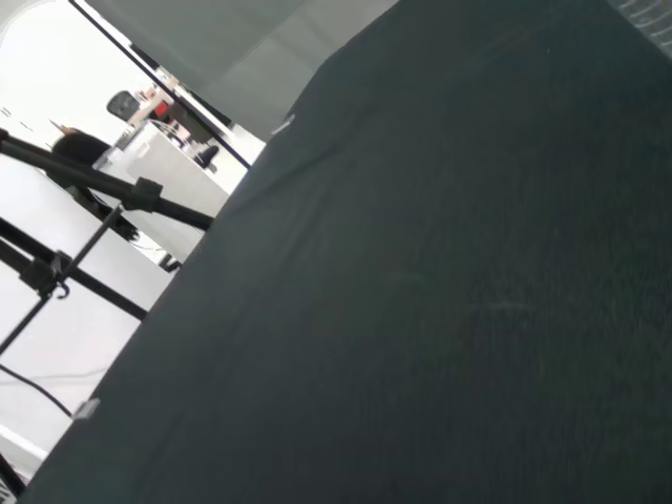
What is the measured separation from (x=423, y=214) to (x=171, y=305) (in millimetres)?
346

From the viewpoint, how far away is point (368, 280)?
0.363 metres

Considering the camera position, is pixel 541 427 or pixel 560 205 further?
pixel 560 205

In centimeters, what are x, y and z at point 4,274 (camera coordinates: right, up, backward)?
(-113.1, -7.3, -219.3)

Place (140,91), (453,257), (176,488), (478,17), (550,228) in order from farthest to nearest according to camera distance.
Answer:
(140,91), (478,17), (176,488), (453,257), (550,228)

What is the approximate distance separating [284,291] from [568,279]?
23.6 cm

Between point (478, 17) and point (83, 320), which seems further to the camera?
point (83, 320)

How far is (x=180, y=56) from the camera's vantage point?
227.7cm

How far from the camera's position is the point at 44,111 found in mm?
7427

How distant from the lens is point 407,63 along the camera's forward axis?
0.614 metres

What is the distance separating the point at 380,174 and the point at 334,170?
3.70 inches

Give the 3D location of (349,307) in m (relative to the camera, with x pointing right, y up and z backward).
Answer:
(0.006, -0.030, -0.358)

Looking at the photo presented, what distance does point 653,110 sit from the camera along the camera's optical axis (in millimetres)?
279

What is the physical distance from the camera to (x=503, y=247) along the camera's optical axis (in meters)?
0.289

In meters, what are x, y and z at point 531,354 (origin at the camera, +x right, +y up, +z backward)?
(0.069, -0.036, -0.231)

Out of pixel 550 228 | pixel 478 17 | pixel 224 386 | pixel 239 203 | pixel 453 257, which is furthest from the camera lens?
pixel 239 203

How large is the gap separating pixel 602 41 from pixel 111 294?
0.912 m

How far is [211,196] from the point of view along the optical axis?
2.879m

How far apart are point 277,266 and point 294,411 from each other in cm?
18.1

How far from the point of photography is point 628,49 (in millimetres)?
331

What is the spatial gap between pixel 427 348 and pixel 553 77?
0.190 meters

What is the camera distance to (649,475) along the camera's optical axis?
0.170 m
